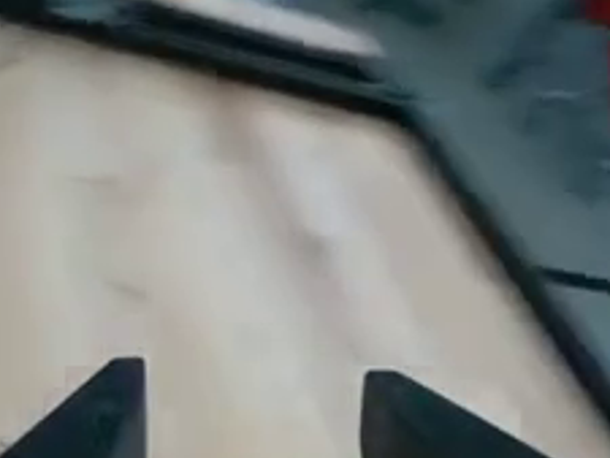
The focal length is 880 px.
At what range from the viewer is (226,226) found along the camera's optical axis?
1.851 ft

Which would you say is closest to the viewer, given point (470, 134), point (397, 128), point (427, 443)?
point (427, 443)

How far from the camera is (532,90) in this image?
363.8cm

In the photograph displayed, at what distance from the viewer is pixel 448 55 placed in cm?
361.5

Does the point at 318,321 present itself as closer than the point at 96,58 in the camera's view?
Yes

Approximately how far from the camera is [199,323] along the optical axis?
48.0cm

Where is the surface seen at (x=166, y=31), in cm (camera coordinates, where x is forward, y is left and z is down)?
(72.1, 11.6, -16.3)

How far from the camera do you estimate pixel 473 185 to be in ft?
2.491

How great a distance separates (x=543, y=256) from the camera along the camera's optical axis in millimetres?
2637

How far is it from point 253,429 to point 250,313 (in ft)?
0.290

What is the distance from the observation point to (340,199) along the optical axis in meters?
0.665

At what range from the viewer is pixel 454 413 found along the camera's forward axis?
0.094 metres

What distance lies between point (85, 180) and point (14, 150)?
0.046 m

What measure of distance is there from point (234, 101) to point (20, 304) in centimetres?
32.2

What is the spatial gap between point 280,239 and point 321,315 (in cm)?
6.7

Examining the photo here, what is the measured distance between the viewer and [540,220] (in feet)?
9.228

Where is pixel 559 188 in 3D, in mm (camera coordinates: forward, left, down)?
(3098, -837, -134)

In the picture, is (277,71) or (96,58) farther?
(277,71)

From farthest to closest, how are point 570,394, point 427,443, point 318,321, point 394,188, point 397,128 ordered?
point 397,128 > point 394,188 > point 570,394 > point 318,321 > point 427,443

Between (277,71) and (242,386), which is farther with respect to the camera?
(277,71)

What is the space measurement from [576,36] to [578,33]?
0.017m

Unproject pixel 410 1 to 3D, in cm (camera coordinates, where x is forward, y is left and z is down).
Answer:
(387.6, -43.4, -97.1)

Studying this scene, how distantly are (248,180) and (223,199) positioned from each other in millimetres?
39
